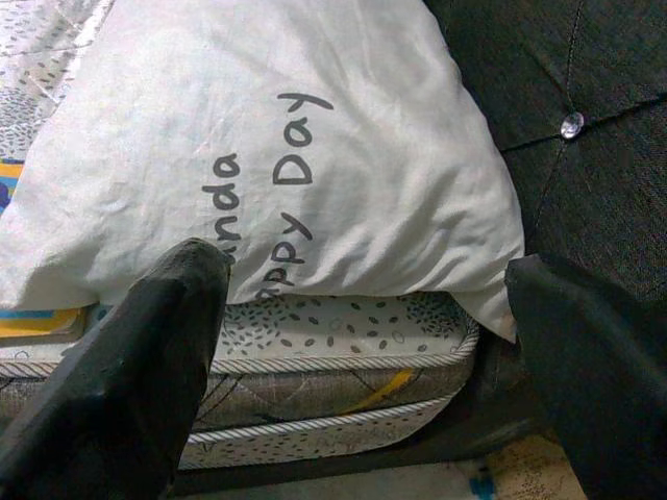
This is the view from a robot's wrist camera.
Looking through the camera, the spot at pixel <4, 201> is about 338 mm away.
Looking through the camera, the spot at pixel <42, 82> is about 449 mm away.
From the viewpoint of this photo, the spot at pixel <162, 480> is 68 mm away.
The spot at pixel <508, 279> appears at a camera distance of 103 mm.
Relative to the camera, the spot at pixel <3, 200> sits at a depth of 339 mm.
